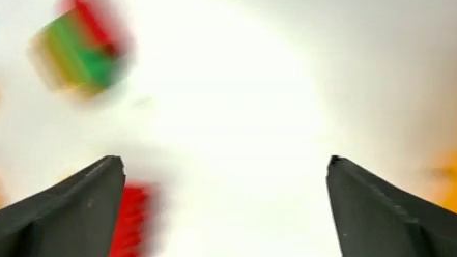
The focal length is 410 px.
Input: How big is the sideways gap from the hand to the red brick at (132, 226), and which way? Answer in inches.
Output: 2.6 in left.
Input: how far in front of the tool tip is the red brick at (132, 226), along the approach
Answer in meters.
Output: 0.045 m more.
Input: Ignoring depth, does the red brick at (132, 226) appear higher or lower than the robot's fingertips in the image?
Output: In the image, the red brick at (132, 226) appears lower than the robot's fingertips.
